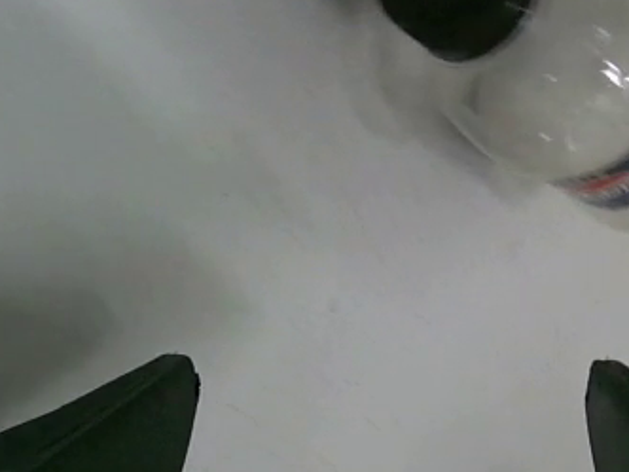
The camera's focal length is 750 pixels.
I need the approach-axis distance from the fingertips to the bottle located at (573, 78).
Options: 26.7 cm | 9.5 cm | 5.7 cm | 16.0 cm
5.7 cm
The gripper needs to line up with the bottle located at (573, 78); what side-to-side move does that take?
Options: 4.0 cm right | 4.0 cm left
4.0 cm right
